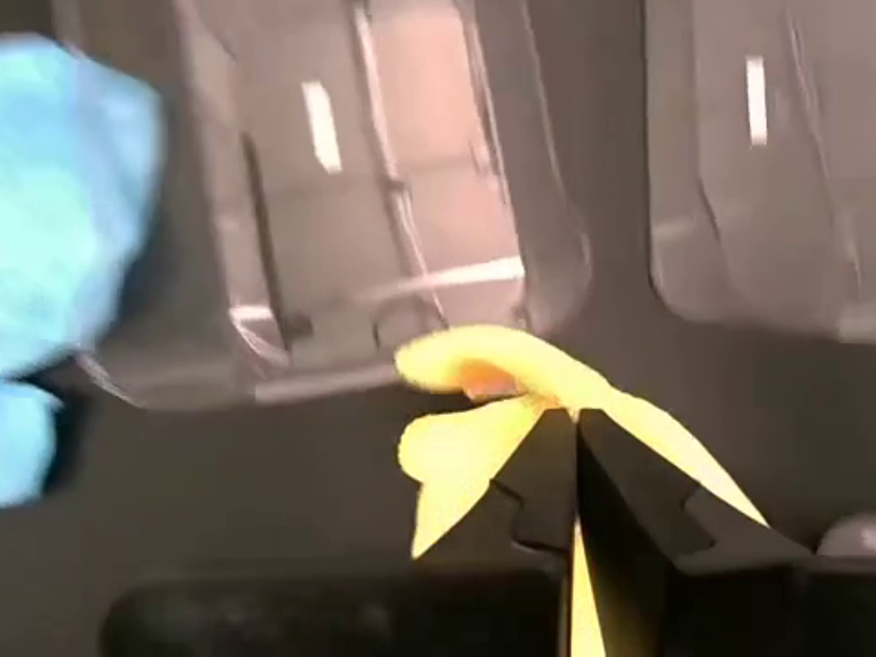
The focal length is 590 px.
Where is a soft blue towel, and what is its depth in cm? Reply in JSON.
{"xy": [46, 119], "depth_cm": 27.5}
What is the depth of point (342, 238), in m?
0.30
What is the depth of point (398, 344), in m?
0.30
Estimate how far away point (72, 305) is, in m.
0.27
